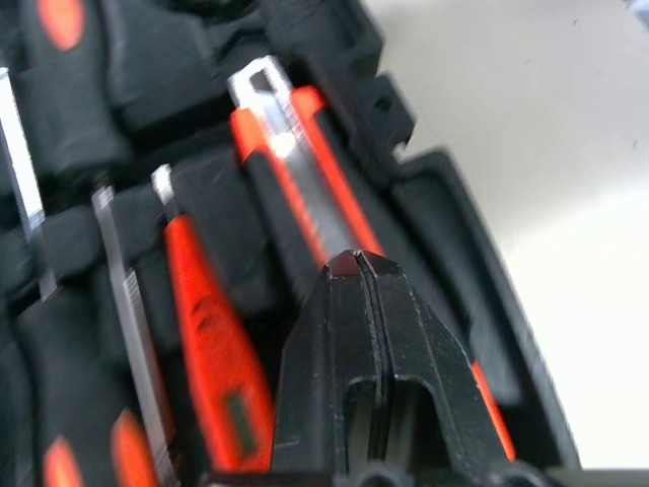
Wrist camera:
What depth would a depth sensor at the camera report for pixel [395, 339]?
Around 6.4 centimetres
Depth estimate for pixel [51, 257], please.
Around 11.5 centimetres
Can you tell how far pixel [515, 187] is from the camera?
Around 13.0 centimetres
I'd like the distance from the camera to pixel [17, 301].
Around 11.5 centimetres
